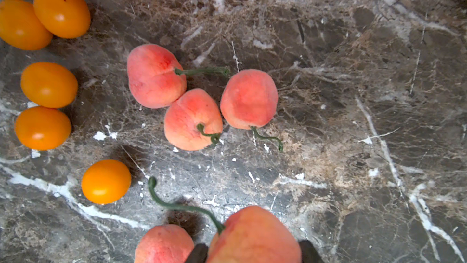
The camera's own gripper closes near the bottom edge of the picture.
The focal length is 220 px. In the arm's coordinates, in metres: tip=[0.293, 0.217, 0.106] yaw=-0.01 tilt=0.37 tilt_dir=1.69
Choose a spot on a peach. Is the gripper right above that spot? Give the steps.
Peach: at (164, 249)
Going straight down, the gripper lands at: (254, 254)
Error right in the picture ≈ -0.073 m
Error up in the picture ≈ -0.043 m (measured parallel to the ground, though from here the point appears above the landing spot)
Picture right, in the arm's axes = (cos(yaw), sin(yaw)) = (cos(-0.01), sin(-0.01)) = (1.000, -0.010)
Picture up, in the arm's axes = (-sin(yaw), cos(yaw)) = (0.010, 1.000)
Move = error right × picture right + error up × picture up = -0.073 × (1.000, -0.010) + (-0.043) × (0.010, 1.000) = (-0.073, -0.042) m
New position = tip + move = (0.293, 0.217) + (-0.073, -0.042) = (0.220, 0.175) m
Distance to move = √((-0.073)² + (-0.042)²) = 0.084 m
Lined up (within 0.02 m)? 0.084 ≥ 0.02, so no
